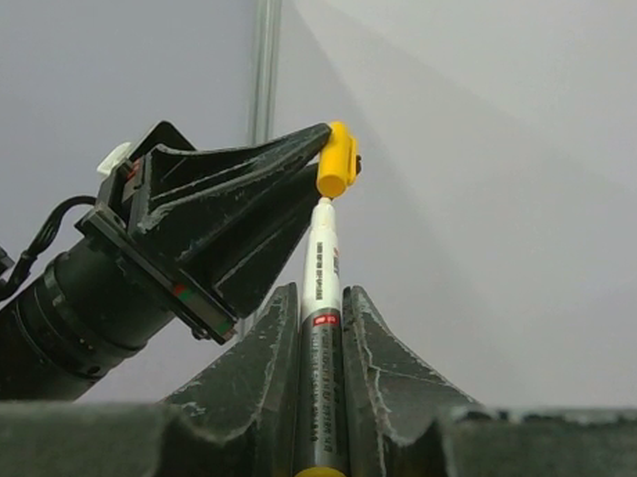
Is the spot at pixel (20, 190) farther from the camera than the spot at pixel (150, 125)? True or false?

False.

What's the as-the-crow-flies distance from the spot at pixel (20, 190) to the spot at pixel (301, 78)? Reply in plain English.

About 18.6 in.

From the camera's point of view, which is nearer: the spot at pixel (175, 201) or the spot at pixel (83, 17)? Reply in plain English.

I'd say the spot at pixel (175, 201).

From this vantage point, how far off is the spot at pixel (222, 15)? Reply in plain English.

Approximately 37.2 in.

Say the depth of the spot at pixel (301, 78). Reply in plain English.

Close to 38.8 in.

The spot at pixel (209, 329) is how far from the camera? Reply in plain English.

About 10.1 in.

